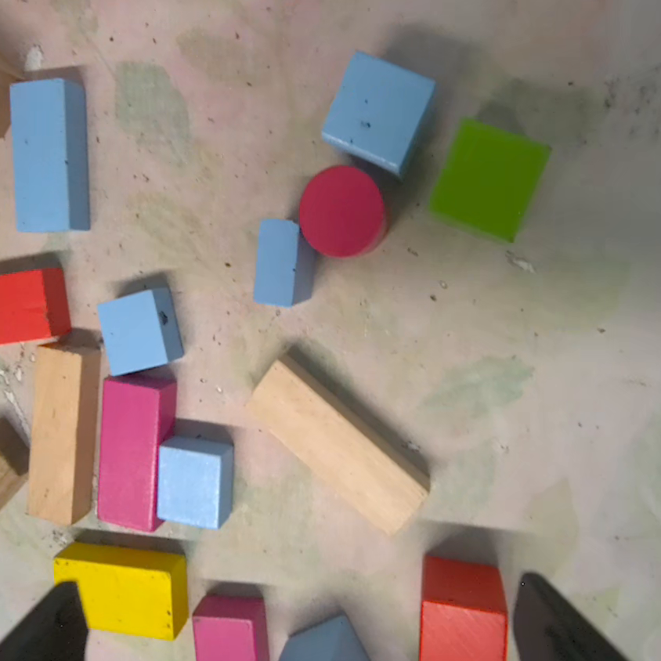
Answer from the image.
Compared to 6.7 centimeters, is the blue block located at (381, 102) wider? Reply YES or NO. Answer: NO
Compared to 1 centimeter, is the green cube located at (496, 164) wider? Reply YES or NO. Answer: YES
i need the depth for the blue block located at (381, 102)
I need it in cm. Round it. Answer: 18 centimeters
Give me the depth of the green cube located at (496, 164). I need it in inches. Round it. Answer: 7 inches
